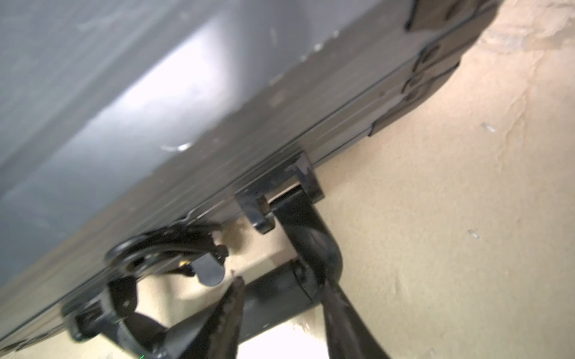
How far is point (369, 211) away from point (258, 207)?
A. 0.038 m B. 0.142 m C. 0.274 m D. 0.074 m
D

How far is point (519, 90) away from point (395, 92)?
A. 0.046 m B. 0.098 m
B

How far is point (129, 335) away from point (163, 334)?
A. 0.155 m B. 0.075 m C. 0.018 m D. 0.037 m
C

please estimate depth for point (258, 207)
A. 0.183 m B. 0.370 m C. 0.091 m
C

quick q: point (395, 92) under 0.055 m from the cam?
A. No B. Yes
A

